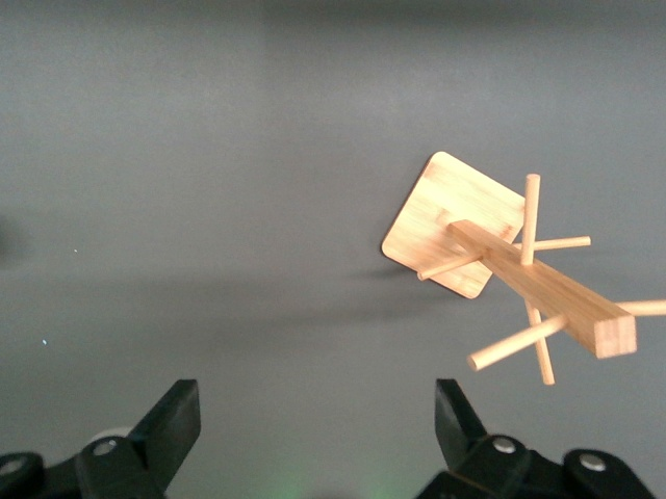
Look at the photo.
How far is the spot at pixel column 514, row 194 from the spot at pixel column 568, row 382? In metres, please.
approx 0.316 m
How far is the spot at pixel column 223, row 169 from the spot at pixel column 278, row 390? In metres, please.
approx 0.341 m
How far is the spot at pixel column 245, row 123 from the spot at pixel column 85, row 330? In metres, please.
approx 0.389 m
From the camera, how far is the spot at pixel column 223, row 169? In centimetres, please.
Its depth is about 54.5 cm.
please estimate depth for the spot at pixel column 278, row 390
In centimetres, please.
Estimated at 62.2 cm.
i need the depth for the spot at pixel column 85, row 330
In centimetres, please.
The camera is 59.7 cm from the spot at pixel column 85, row 330.
